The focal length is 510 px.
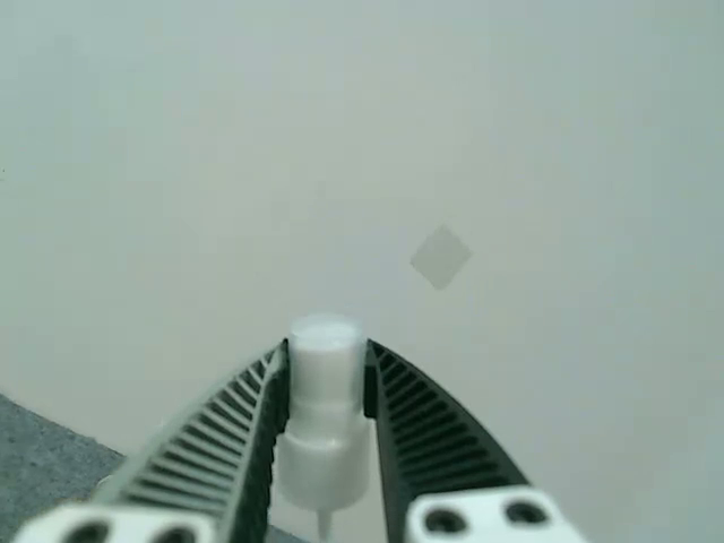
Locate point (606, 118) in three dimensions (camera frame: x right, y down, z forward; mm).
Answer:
(277, -180, 576)

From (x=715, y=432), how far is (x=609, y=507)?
0.581ft

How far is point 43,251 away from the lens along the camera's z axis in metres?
0.520

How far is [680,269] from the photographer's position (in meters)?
0.623

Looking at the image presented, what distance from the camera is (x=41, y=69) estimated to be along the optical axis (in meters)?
0.476

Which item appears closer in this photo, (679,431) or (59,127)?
(59,127)

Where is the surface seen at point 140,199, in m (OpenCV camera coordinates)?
(-0.220, -0.079, 0.515)

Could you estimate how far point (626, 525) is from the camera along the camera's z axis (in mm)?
719

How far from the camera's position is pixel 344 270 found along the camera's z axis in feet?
1.906

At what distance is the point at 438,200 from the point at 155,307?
33.3 centimetres

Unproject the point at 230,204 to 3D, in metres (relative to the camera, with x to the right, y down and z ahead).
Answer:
(-0.137, -0.078, 0.537)

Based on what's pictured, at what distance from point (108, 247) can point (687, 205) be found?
0.652m

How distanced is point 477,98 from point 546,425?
16.36 inches

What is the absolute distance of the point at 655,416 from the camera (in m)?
0.686

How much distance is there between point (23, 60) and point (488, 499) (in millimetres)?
572

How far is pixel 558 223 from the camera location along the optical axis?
0.596 meters

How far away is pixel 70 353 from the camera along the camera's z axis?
0.543m

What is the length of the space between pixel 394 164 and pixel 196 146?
0.672 feet

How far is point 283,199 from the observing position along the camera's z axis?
0.546 m
